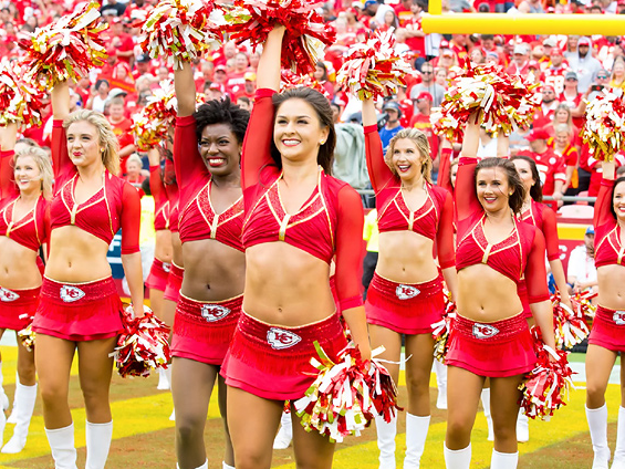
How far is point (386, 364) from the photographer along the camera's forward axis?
21.4 ft

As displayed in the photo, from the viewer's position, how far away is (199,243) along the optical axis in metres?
5.20

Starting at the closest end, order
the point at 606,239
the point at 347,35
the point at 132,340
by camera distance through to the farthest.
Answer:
1. the point at 132,340
2. the point at 606,239
3. the point at 347,35

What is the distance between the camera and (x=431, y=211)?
688cm

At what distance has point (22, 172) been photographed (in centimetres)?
762

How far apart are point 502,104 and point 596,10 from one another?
8224mm

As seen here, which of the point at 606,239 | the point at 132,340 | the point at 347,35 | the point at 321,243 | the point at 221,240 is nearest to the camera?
the point at 321,243

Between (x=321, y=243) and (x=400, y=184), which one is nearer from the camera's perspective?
(x=321, y=243)

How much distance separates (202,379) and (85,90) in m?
14.6

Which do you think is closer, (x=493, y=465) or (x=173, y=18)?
(x=173, y=18)

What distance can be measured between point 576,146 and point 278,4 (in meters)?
10.1

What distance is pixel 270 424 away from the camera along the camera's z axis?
424cm

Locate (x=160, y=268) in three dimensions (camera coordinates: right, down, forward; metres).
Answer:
(-1.28, 0.28, 9.40)

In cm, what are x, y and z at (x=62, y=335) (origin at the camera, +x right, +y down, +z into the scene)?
(-133, 54, 597)

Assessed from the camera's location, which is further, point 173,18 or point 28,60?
point 28,60

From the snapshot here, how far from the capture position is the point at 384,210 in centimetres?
700

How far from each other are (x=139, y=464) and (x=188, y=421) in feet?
7.82

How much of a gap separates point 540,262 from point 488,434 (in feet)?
10.1

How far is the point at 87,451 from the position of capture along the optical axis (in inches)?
241

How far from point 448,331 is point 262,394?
258 cm

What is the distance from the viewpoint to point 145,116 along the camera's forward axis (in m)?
7.64

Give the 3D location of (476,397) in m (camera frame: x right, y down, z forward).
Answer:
(0.84, 0.84, 5.67)

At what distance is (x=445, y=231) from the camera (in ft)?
22.3
